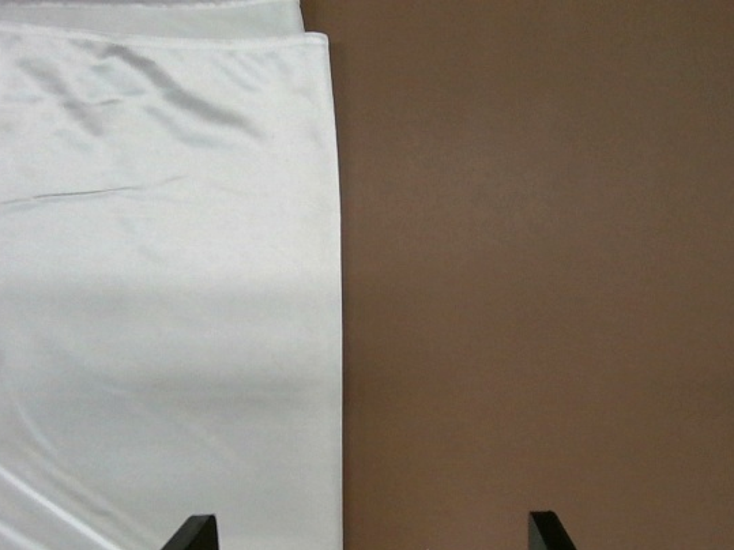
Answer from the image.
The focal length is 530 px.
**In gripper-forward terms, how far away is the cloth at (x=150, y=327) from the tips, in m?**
0.364m.

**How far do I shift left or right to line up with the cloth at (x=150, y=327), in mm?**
244mm to the left.

